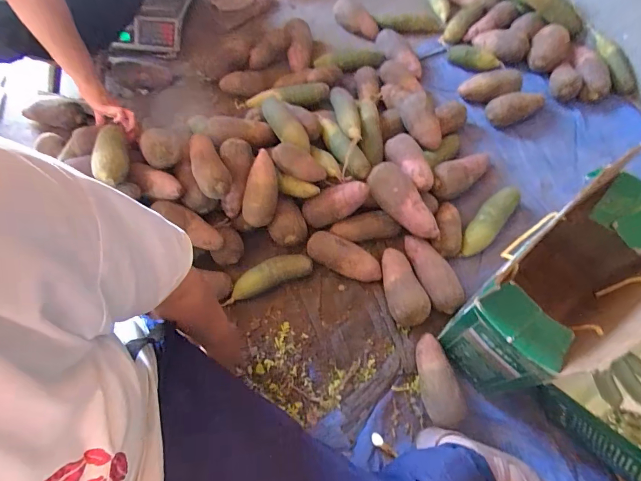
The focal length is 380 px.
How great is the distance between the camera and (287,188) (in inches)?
31.71

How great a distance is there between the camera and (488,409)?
0.704m

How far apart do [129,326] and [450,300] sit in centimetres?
57.6

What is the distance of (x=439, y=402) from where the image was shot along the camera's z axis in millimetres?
659

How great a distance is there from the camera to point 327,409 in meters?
0.705

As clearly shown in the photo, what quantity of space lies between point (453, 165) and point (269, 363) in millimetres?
590

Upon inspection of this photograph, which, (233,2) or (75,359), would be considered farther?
(233,2)

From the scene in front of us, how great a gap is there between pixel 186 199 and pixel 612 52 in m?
1.083

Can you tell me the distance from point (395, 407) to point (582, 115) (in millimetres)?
851

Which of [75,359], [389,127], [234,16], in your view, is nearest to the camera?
[75,359]

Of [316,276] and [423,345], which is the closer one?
[423,345]

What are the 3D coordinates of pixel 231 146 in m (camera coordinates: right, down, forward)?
(-0.175, -0.185, 0.750)

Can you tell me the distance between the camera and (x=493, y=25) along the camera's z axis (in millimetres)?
1098

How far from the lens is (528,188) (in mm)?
867

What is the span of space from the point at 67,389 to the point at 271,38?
1.037 meters

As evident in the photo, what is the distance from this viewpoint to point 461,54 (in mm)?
1060

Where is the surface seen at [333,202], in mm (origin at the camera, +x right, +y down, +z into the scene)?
(27, -79, 796)

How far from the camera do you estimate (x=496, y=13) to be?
108.7cm

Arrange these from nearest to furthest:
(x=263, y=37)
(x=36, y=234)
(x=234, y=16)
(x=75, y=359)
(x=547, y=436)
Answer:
(x=36, y=234) < (x=75, y=359) < (x=547, y=436) < (x=263, y=37) < (x=234, y=16)

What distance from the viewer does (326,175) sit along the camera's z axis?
81.5 cm

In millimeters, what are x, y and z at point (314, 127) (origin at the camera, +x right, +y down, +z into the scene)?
(-13, -265, 890)

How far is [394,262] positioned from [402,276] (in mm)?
37

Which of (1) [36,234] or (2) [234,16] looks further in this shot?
(2) [234,16]
